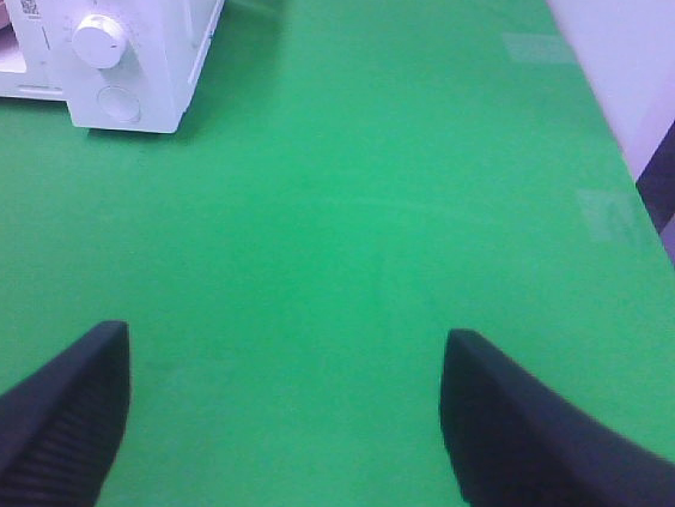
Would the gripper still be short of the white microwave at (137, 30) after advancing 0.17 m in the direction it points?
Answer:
yes
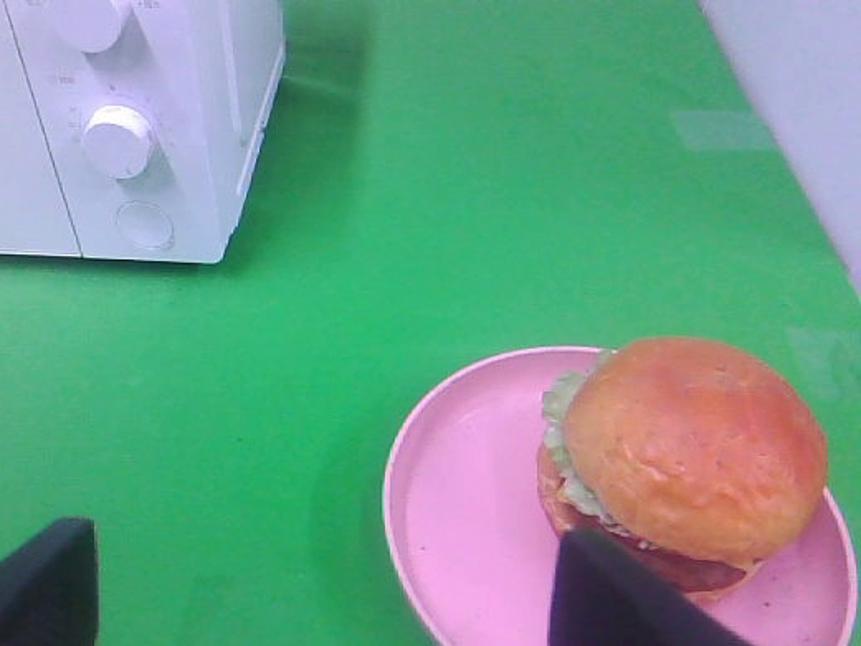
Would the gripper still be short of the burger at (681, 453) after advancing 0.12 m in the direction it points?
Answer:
yes
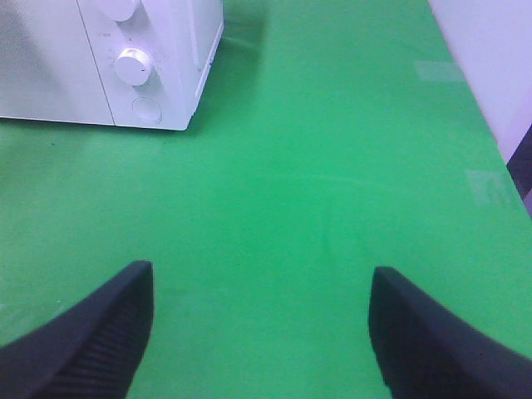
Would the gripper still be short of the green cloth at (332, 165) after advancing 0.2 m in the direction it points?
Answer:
yes
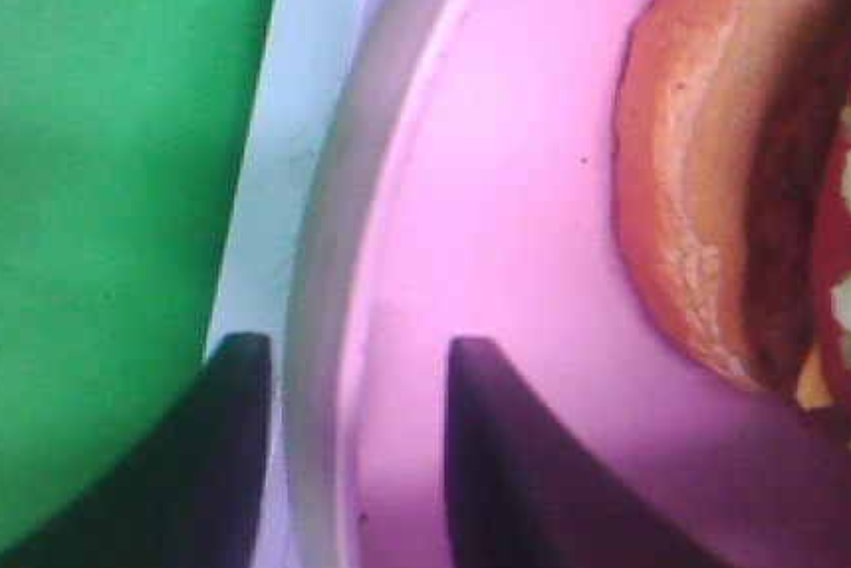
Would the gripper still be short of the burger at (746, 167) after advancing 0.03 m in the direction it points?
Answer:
yes
